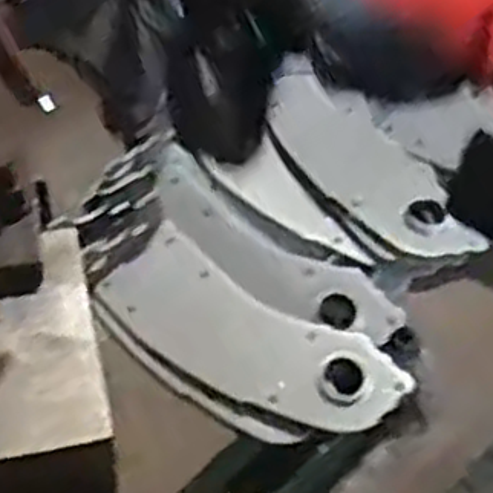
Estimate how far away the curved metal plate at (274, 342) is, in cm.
56.9
